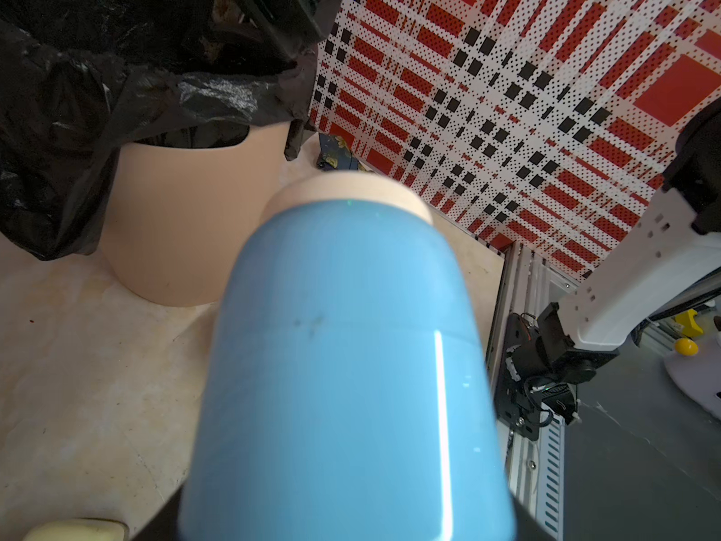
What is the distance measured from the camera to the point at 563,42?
50.3 cm

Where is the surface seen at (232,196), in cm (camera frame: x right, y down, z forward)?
(-11.1, -5.9, 25.4)

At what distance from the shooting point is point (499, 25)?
521mm

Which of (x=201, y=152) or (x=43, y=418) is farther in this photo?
(x=43, y=418)

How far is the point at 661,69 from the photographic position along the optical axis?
0.480 metres

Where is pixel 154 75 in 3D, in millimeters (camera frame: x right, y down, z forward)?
(-107, -94, 149)

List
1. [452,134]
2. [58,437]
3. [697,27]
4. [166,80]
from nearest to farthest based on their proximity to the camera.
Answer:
[166,80] → [58,437] → [697,27] → [452,134]

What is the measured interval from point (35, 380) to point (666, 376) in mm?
1038

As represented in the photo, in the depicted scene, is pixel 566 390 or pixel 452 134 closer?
pixel 566 390

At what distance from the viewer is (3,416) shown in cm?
26.6

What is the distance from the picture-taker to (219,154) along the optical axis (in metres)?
0.209

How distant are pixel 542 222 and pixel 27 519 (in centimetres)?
87.1

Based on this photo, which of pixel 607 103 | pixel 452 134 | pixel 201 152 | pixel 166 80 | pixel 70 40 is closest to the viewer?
pixel 166 80

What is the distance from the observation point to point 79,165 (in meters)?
0.171

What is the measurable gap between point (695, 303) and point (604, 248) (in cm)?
36.7

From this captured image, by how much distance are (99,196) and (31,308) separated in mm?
257

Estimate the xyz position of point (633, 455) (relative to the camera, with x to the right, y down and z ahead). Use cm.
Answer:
(44.4, 28.3, 53.1)

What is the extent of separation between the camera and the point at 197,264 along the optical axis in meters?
0.304

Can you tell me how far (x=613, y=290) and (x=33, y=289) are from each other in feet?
2.075

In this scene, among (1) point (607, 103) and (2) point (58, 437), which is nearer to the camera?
(2) point (58, 437)

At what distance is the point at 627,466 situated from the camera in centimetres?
51.4

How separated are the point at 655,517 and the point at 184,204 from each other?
0.739 metres

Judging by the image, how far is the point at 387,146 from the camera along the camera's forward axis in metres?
0.732
